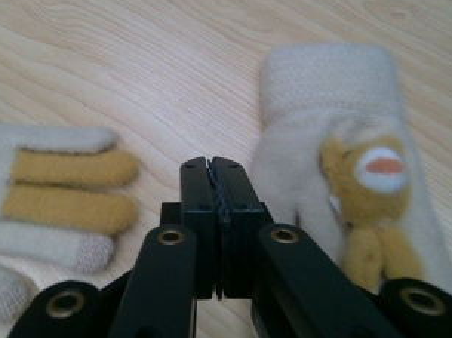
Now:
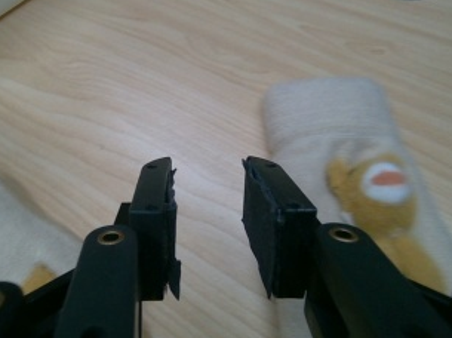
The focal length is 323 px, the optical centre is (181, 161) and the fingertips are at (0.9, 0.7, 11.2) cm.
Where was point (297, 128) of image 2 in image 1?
[295, 99]
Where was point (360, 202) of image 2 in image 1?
[351, 188]
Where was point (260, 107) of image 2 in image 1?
[258, 71]
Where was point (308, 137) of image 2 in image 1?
[306, 110]
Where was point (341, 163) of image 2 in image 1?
[337, 143]
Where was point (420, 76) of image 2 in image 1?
[439, 48]
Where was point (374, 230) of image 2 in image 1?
[361, 219]
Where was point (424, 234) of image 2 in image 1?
[412, 225]
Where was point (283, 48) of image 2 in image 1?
[293, 4]
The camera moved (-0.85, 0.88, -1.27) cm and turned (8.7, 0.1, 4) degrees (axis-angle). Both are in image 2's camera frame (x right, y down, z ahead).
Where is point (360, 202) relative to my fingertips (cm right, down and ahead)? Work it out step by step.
In image 1: (351, 188)
Lens distortion: small
Without the rotation = (351, 188) rotated by (-8.7, -0.1, -4) degrees = (357, 226)
Shift in y = 226 - 202 = 24 px
Pixels from centre = 226 - 161 = 65 px
Depth = (focal length · move down - pixels from centre · move ahead) / shift = (323 · 0.88 - 65 · (-1.27)) / 24 = (284.24 - (-82.55)) / 24 = 366.79 / 24 = 15.3 cm
Right of the camera = (x - centre x) · depth / focal length = (360 - 181) · 15.3 / 323 = 8.5 cm
Down from the camera = (y - centre y) · depth / focal length = (202 - 161) · 15.3 / 323 = 1.9 cm
Offset = (right, down, depth) - fingertips = (8.5, 1.9, 15.3) - (0.9, 0.7, 11.2) = (7.6, 1.2, 4.1) cm
If I closed now, would that point be between the fingertips? no
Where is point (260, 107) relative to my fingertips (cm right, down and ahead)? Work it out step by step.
In image 1: (258, 71)
Lens distortion: small, but the shift is too small to rely on once the turn is undone
Estimated depth ≈ 22.1 cm
Right of the camera = (x - centre x) · depth / focal length = (260 - 181) · 22.1 / 323 = 5.4 cm
Down from the camera = (y - centre y) · depth / focal length = (107 - 161) · 22.1 / 323 = -3.7 cm
Offset = (right, down, depth) - fingertips = (5.4, -3.7, 22.1) - (0.9, 0.7, 11.2) = (4.5, -4.4, 10.9) cm
If I closed now, would that point be between the fingertips? no
